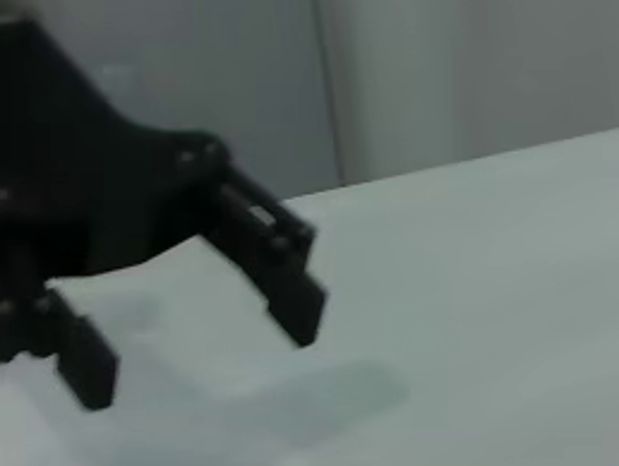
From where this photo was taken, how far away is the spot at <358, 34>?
222.4cm
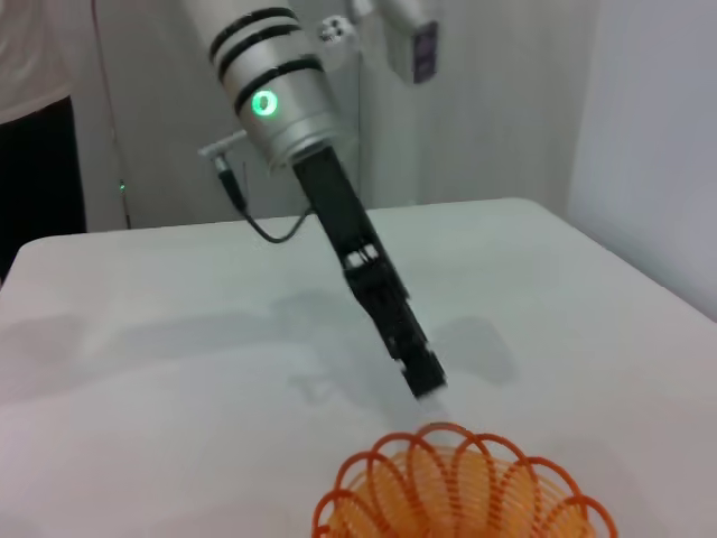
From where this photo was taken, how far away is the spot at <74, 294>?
62.5cm
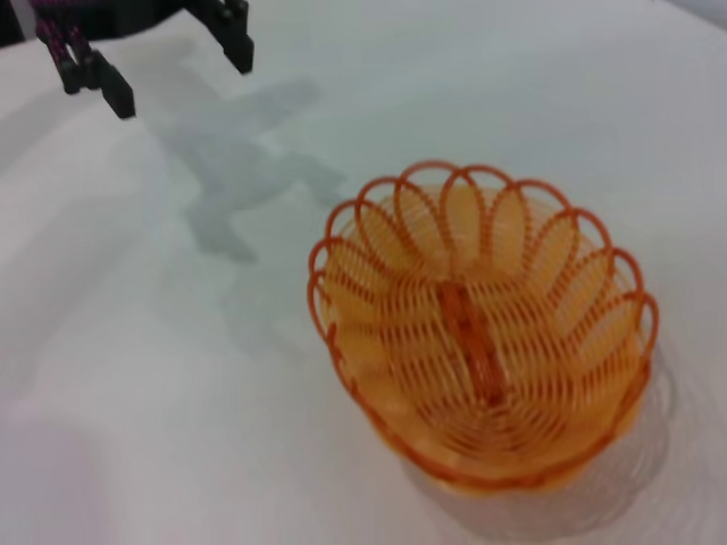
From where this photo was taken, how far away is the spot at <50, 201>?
48.7cm
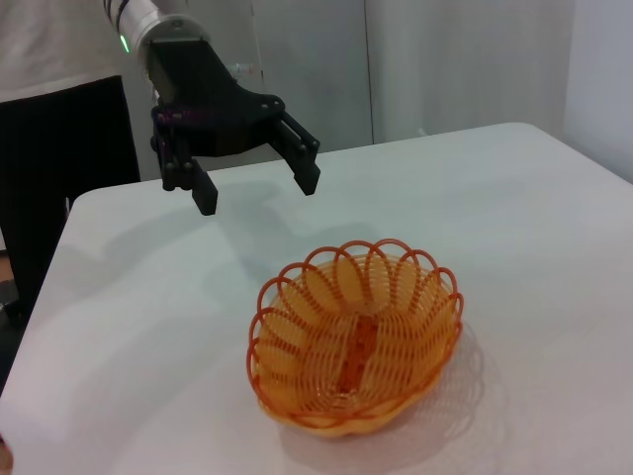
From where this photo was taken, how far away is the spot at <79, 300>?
54.2cm
